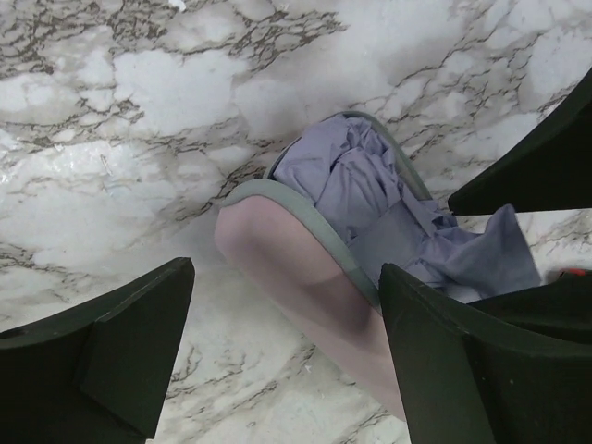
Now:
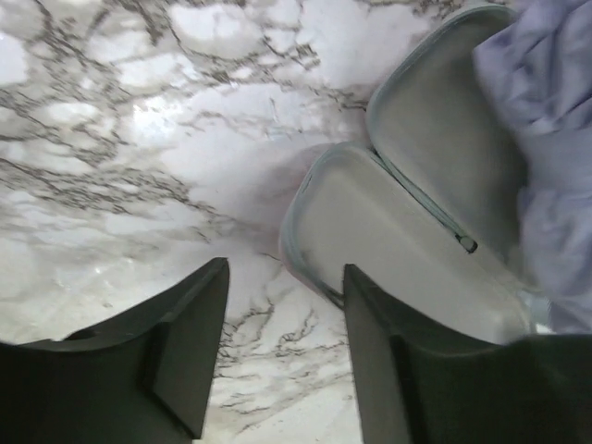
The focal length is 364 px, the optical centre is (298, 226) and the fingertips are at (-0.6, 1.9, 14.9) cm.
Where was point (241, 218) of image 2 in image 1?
[97, 272]
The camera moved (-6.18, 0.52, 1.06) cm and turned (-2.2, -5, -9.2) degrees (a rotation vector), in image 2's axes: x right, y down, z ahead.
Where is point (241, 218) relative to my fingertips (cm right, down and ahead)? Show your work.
In image 1: (97, 272)
Lens distortion: small
Without the rotation = (97, 272) rotated by (2.2, 5, 9.2) degrees = (134, 228)
Shift in x = 134 − 241 = -107 px
Pixels from centre = 134 − 298 = -164 px
Depth = (focal length × move right − pixels from centre × move ahead) ÷ shift = (364 × (-6.18) − (-164) × 1.06) ÷ (-107) = (-2249.52 − (-173.84)) ÷ (-107) = -2075.68 ÷ (-107) = 19.4 cm
Right of the camera = (x − centre x) × depth ÷ focal length = (241 − 298) × 19.4 ÷ 364 = -3.0 cm
Down from the camera = (y − centre y) × depth ÷ focal length = (218 − 226) × 19.4 ÷ 364 = -0.4 cm
From the fingertips = (right, down, depth) − fingertips = (-3.0, -0.4, 19.4) − (-0.6, 1.9, 14.9) = (-2.4, -2.3, 4.5) cm
If I closed now, would that point be between the fingertips? no
